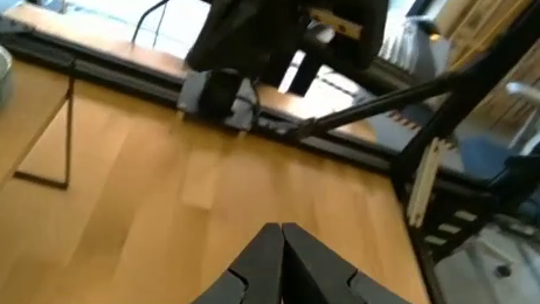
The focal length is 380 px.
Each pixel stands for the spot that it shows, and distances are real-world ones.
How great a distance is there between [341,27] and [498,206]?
2.264 feet

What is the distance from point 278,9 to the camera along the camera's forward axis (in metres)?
0.27

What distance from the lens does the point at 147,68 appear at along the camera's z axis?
2.118ft

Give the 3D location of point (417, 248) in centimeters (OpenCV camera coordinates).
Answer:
(23.4, 15.4, 61.0)

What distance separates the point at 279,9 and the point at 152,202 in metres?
0.30

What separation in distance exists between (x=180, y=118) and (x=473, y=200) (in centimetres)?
58.5

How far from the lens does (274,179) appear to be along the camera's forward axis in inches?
23.34

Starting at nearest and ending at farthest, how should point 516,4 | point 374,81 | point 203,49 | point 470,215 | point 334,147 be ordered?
point 203,49 → point 334,147 → point 470,215 → point 374,81 → point 516,4

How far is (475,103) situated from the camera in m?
0.62

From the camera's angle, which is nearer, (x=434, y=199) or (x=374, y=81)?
(x=434, y=199)

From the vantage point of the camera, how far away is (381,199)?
0.67m

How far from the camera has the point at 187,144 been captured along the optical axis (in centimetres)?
57.4

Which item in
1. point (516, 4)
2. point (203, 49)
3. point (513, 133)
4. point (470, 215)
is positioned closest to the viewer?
point (203, 49)

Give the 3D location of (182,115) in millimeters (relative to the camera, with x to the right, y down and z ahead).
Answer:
(-144, -60, 619)

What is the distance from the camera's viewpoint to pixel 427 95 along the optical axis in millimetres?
609

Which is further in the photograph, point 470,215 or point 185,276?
point 470,215

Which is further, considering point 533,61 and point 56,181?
point 533,61

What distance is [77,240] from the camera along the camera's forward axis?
1.281 feet

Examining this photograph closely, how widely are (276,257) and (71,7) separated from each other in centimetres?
261.4

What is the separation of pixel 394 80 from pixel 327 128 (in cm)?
34.2

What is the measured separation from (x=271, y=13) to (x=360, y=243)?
0.40 m

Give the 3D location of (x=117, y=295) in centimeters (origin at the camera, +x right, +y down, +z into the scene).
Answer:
(-15.5, 14.5, 36.5)

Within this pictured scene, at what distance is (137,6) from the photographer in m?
2.56
